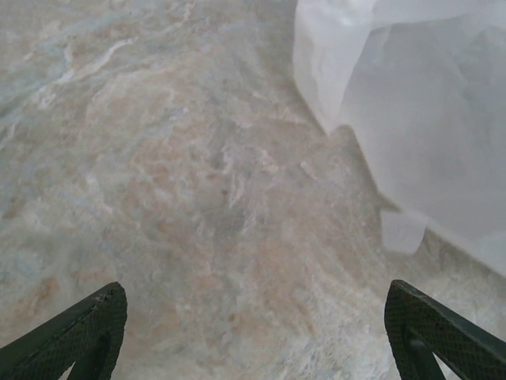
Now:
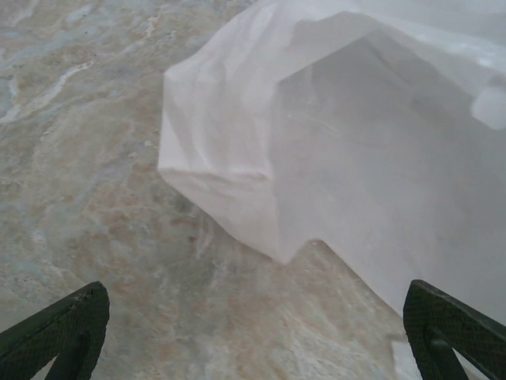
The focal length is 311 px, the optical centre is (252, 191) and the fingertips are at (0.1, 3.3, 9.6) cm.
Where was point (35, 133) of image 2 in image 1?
[88, 94]
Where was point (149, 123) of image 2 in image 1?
[187, 93]
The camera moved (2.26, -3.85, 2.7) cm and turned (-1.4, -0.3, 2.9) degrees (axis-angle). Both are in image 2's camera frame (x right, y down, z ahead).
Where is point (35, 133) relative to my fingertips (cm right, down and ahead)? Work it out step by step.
Same point in image 1: (88, 94)
Lens distortion: small
With the camera's turn undone = (88, 94) rotated by (1.4, 0.3, -2.9) degrees = (84, 94)
Parallax in x = 84 - 35 = 49 px
Pixels from centre = 84 - 252 = -168 px
Depth = (focal length × move right - pixels from centre × move ahead) / parallax = (311 × 2.26 - (-168) × 2.7) / 49 = (702.86 - (-453.6)) / 49 = 1156.46 / 49 = 23.6 cm
Right of the camera ≈ -16.6 cm
Down from the camera ≈ -4.5 cm
Offset = (right, down, depth) - fingertips = (-16.6, -4.5, 23.6) - (0.1, 3.3, 9.6) = (-16.7, -7.8, 14.0) cm
Between the fingers? no
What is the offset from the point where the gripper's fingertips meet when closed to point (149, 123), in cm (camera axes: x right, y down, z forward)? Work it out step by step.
Same point in image 1: (187, 93)
Lens distortion: small
With the camera's turn undone = (187, 93) rotated by (1.4, 0.3, -2.9) degrees = (183, 88)
Parallax in y = 88 - 123 = -35 px
Pixels from centre = 88 - 191 = -103 px
Depth = (focal length × move down - pixels from centre × move ahead) / parallax = (311 × (-3.85) - (-103) × 2.7) / (-35) = (-1197.35 - (-278.1)) / (-35) = -919.25 / (-35) = 26.3 cm
Right of the camera = (x - centre x) × depth / focal length = (149 - 252) × 26.3 / 311 = -8.7 cm
Down from the camera = (y - centre y) × depth / focal length = (123 - 191) × 26.3 / 311 = -5.8 cm
Offset = (right, down, depth) - fingertips = (-8.7, -5.8, 26.3) - (0.1, 3.3, 9.6) = (-8.8, -9.1, 16.7) cm
Between the fingers? no
